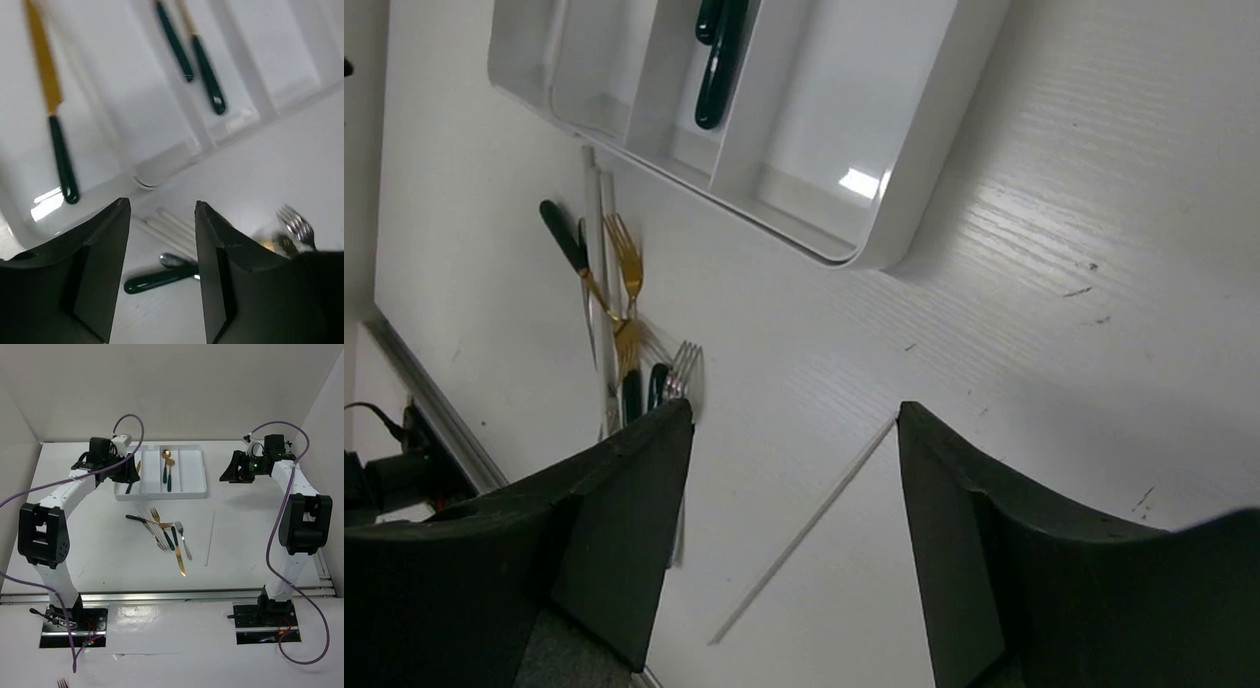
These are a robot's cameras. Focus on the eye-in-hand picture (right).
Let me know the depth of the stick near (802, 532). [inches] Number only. 12.9
